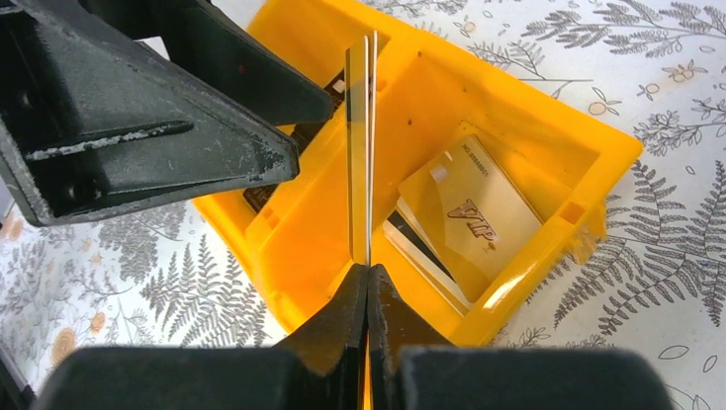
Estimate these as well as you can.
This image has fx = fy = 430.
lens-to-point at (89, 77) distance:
13.2 centimetres
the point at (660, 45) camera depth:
23.2 centimetres
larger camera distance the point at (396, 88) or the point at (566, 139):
the point at (396, 88)
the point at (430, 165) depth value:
25.9 centimetres
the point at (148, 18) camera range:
20.1 centimetres
